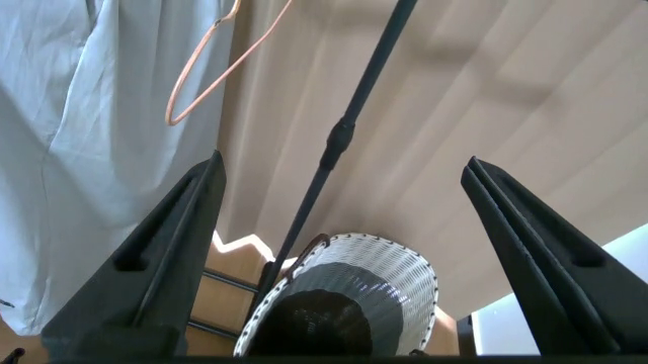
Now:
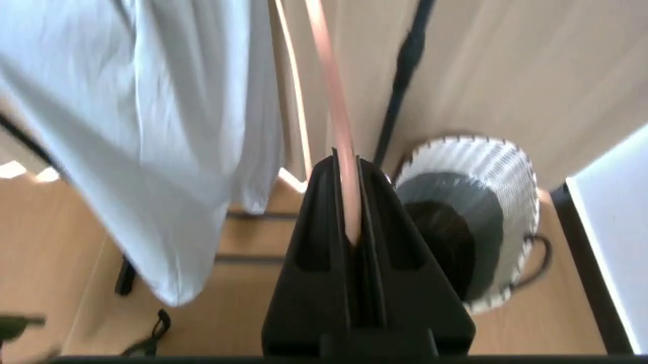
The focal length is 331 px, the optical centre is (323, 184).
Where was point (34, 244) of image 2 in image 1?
out of view
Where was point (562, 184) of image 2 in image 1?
[467, 316]
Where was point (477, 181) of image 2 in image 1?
[388, 286]
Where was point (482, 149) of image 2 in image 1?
[398, 254]
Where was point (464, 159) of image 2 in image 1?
[380, 260]
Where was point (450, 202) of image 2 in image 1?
[359, 302]
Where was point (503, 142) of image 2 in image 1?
[418, 254]
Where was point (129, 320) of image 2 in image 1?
out of view
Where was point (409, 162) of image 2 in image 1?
[325, 243]
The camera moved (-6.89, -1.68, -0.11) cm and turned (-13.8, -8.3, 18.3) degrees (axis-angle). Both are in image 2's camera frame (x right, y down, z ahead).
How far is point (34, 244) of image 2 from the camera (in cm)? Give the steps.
Match in image 1: out of view, so can't triangulate
Estimated depth ≈ 108.3 cm
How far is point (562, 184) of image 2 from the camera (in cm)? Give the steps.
Match in image 1: (467, 316)
Lens distortion: small
With the camera's turn undone = (467, 316) rotated by (13.8, 8.3, -18.3) degrees = (543, 178)
Disparity in x = 543 - 562 = -19 px
Pixels from centre = 543 - 323 = 220 px
Depth = (focal length × move right - pixels from centre × move ahead) / disparity = (331 × (-6.89) - 220 × (-0.11)) / (-19) = (-2280.59 - (-24.2)) / (-19) = -2256.39 / (-19) = 118.8 cm
